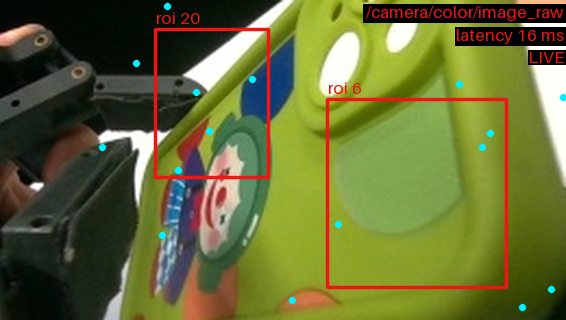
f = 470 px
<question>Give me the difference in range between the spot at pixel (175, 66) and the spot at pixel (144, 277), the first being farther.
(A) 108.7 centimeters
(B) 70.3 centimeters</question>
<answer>A</answer>
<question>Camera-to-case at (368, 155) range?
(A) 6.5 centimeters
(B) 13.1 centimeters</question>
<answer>A</answer>
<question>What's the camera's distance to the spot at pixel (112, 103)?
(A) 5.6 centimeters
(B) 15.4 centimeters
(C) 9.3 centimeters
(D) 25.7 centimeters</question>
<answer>B</answer>
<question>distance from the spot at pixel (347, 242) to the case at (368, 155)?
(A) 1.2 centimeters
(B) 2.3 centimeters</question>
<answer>A</answer>
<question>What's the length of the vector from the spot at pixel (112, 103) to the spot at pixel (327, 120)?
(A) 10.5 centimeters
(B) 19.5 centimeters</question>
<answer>A</answer>
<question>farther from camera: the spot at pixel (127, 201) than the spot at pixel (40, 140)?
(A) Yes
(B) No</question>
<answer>B</answer>
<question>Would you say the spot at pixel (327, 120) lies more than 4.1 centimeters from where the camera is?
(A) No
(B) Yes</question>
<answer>B</answer>
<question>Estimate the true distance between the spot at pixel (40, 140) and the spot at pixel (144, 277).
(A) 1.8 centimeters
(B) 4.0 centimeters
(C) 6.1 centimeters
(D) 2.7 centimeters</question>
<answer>C</answer>
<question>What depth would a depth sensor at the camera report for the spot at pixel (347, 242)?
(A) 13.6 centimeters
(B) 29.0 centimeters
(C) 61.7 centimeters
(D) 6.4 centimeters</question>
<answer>D</answer>
